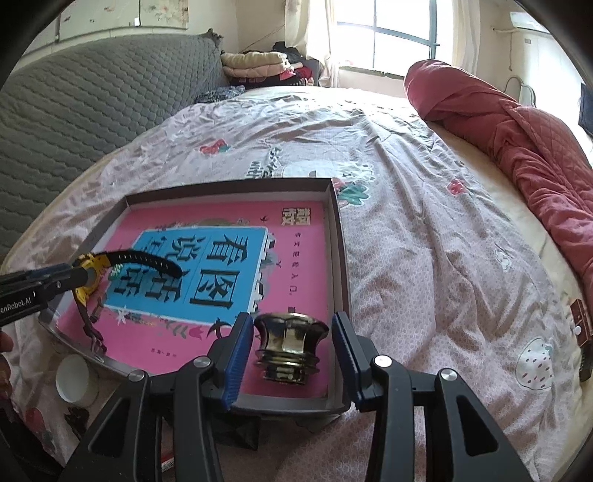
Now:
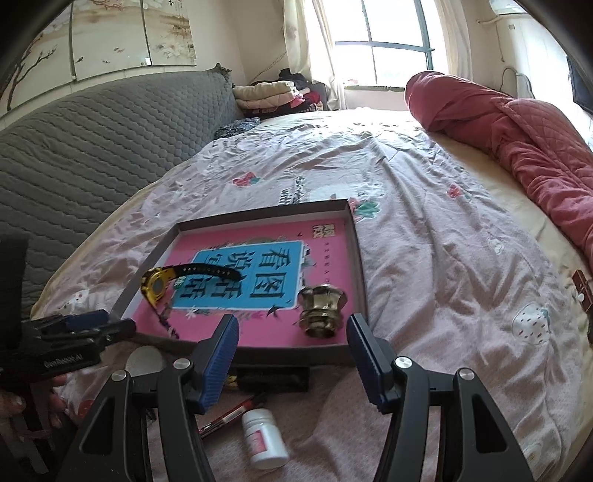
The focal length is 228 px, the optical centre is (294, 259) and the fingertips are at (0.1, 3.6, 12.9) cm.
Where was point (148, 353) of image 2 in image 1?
[77, 365]
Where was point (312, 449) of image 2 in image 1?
out of view
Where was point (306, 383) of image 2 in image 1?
[255, 438]
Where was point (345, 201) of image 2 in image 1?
[328, 181]
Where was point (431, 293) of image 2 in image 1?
[431, 319]
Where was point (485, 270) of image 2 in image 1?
[491, 290]
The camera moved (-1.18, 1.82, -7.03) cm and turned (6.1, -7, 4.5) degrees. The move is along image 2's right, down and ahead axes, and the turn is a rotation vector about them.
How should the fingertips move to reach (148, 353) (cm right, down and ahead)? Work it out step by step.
Same point in image 1: (77, 365)
Lens distortion: too large to triangulate
Depth ≈ 19.5 cm
Right of the camera ≈ -15.8 cm
Down from the camera ≈ 10.1 cm
From the fingertips = (right, down, depth) − fingertips = (-15.8, 10.1, 19.5) − (0.1, 3.6, 12.9) = (-15.9, 6.5, 6.6) cm
Between the fingers? no
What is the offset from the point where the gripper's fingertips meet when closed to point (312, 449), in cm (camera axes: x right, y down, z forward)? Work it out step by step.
Same point in image 1: out of view, so can't triangulate
Depth ≈ 12.2 cm
Right of the camera ≈ 1.4 cm
Down from the camera ≈ 13.8 cm
From the fingertips = (right, down, depth) − fingertips = (1.4, 13.8, 12.2) − (0.1, 3.6, 12.9) = (1.3, 10.2, -0.7) cm
Between the fingers? no
